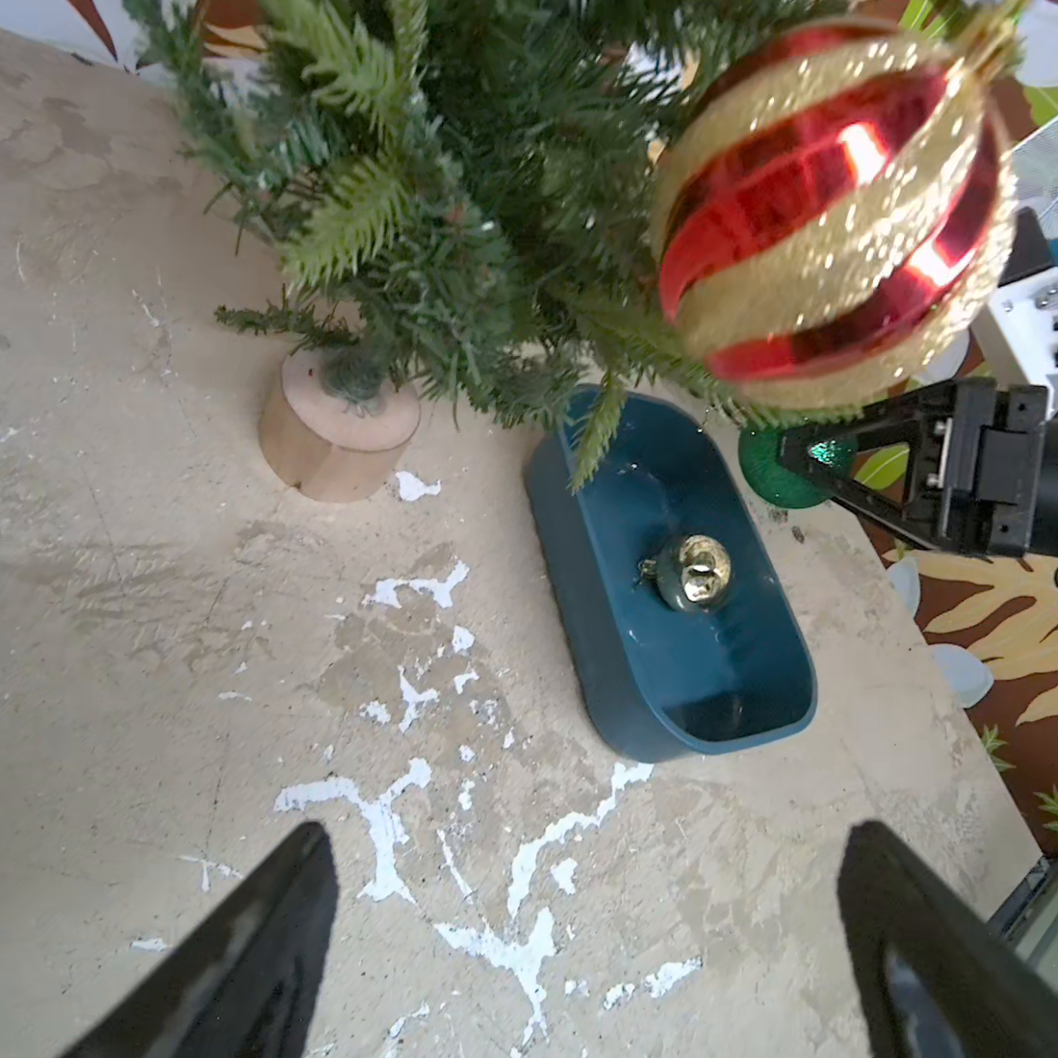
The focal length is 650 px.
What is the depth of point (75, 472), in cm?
30.2
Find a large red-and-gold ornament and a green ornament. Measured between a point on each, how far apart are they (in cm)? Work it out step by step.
Large red-and-gold ornament: pixel (837, 179), depth ≈ 11.8 cm
Green ornament: pixel (772, 480), depth ≈ 32.6 cm
Gap in the image plane ≈ 6.6 cm
Depth gap = 32.6 − 11.8 = 20.8 cm
Distance = √(gap in the image plane² + depth gap²) = √(6.6² + 20.8²) = 21.8 cm
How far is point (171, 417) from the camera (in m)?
0.342
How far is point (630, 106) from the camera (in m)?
0.198
